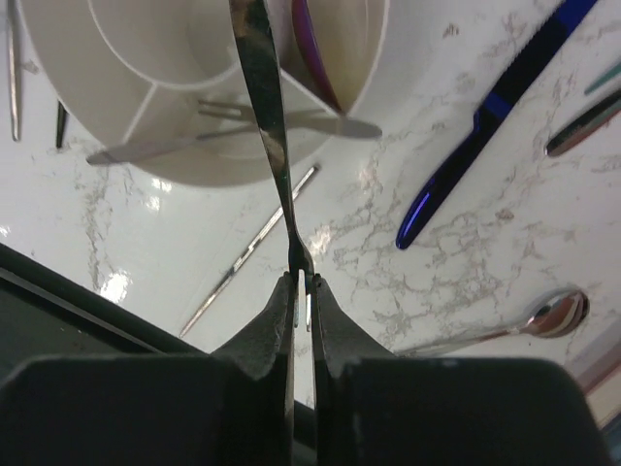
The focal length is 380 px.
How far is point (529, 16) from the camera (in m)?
0.225
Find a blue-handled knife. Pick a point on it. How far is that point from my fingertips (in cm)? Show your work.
Where the fingertips would meet: at (303, 287), depth ≈ 14.9 cm
Blue-handled knife: at (541, 48), depth ≈ 22.7 cm
Ahead = object depth - fingertip depth = 22.7 - 14.9 = 7.8 cm
Right of the fingertips ≈ 14.3 cm
Down from the fingertips ≈ -13.3 cm
Total distance = √(ahead² + right² + down²) = √(7.8² + 14.3² + (-13.3)²) = 21.0 cm
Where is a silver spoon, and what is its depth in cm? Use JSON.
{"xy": [557, 315], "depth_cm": 28.8}
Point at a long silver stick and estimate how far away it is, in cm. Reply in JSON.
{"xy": [313, 170], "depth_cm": 26.3}
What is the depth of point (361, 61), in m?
0.235
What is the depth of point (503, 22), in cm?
22.7
